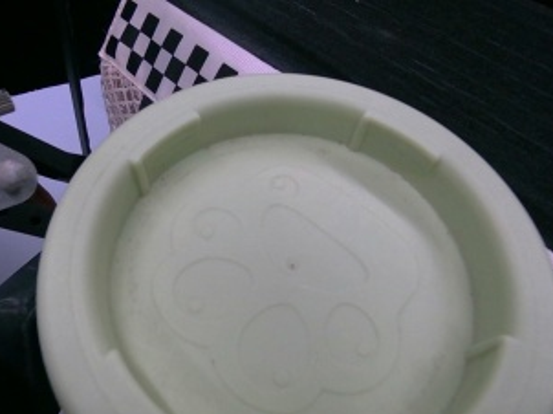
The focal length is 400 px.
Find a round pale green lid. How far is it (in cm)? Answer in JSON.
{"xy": [299, 290], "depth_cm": 6.8}
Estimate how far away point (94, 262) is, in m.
0.06
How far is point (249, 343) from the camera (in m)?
0.06
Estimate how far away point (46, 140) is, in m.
0.41
